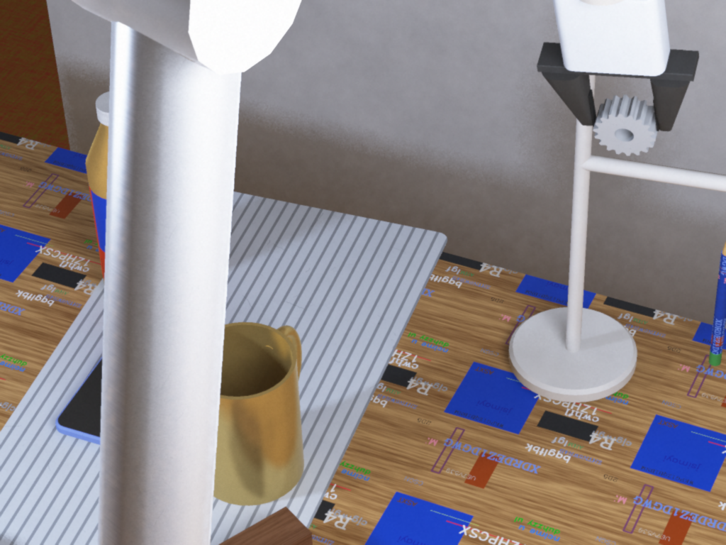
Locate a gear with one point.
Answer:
(626,125)

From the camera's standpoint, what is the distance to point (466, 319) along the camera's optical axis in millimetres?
1654

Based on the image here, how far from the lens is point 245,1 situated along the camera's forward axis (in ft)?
2.73

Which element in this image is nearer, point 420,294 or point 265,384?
point 265,384

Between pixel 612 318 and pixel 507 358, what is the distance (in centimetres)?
9.2

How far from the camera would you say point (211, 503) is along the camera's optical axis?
1.01m

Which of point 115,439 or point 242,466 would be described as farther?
point 242,466

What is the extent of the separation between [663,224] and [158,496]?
1.12 meters

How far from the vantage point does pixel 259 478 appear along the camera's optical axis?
1488mm

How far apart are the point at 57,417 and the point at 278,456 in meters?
0.20

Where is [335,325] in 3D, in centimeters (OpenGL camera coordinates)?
(-2.2, -4.3, -165.3)

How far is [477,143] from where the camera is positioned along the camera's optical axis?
2053mm

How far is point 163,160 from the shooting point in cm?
87.3

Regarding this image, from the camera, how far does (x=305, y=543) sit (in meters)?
1.45

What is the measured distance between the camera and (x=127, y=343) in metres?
0.93

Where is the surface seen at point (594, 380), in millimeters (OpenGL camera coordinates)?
(181, -84, -1576)

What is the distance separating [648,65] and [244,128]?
3.405 ft

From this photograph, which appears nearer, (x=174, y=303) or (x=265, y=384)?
(x=174, y=303)
